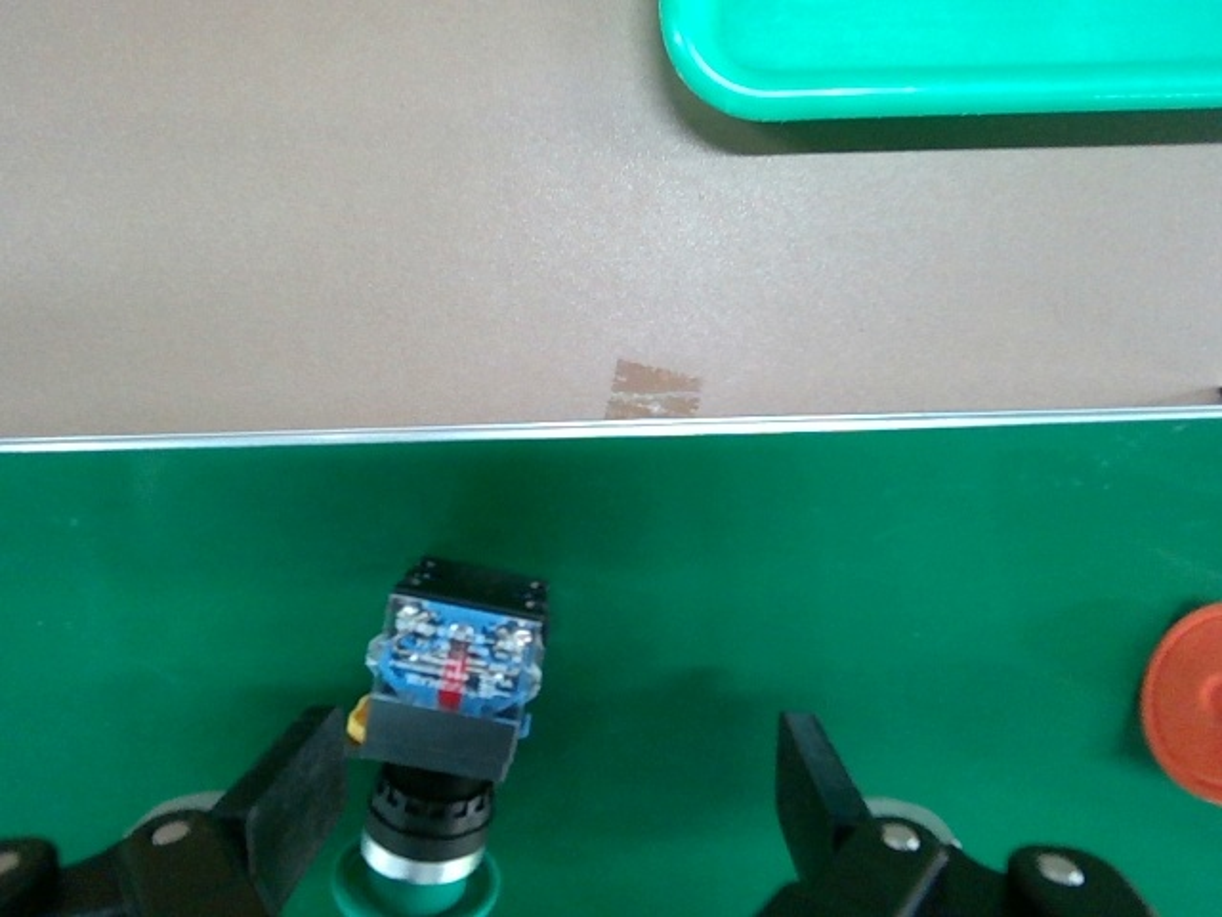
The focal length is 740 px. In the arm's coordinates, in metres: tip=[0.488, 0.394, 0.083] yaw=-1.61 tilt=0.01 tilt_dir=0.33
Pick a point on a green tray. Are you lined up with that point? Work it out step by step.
Green tray: pixel (760, 58)
Spot straight below the gripper: (571, 695)
Gap right in the image ≈ 0.058 m
Gap up in the image ≈ 0.175 m
Image right, in the arm's axes = (cos(yaw), sin(yaw)) = (cos(-1.61), sin(-1.61)) = (-0.039, -0.999)
Image up, in the arm's axes = (-sin(yaw), cos(yaw)) = (0.999, -0.039)
Move = gap right × image right + gap up × image up = 0.058 × (-0.039, -0.999) + 0.175 × (0.999, -0.039) = (0.173, -0.065) m
New position = tip + move = (0.488, 0.394) + (0.173, -0.065) = (0.661, 0.329) m
Length of the move = √(0.173² + (-0.065)²) = 0.185 m
Lined up (within 0.02 m)? 0.185 ≥ 0.02, so no
